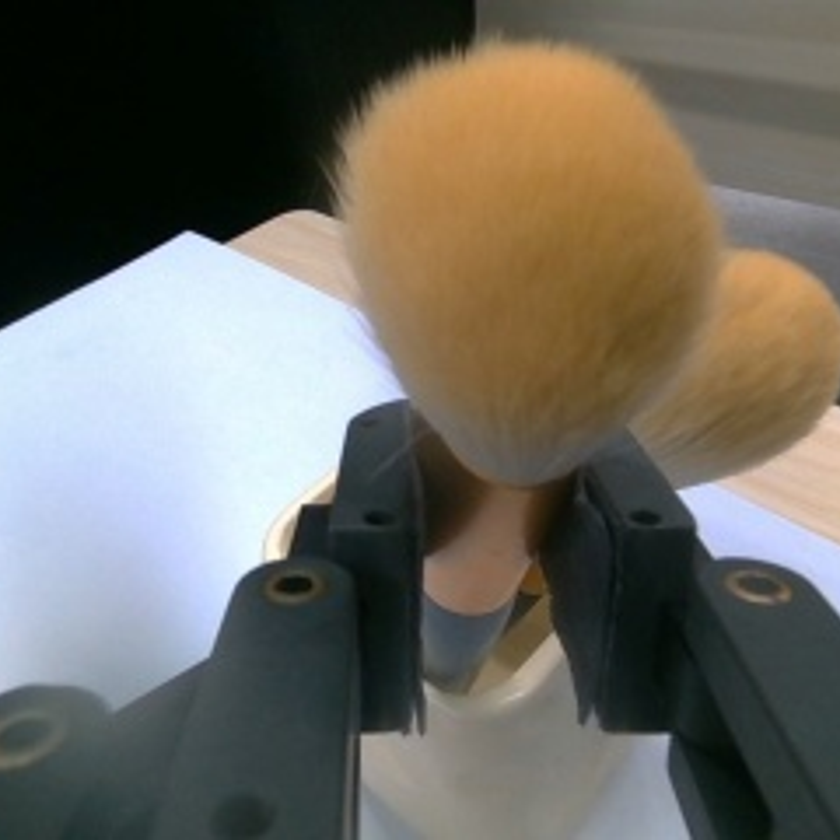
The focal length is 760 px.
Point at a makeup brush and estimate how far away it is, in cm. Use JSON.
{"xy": [750, 397], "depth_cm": 13.8}
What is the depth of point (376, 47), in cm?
111.1
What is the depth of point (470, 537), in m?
0.096
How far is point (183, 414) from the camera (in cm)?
41.2
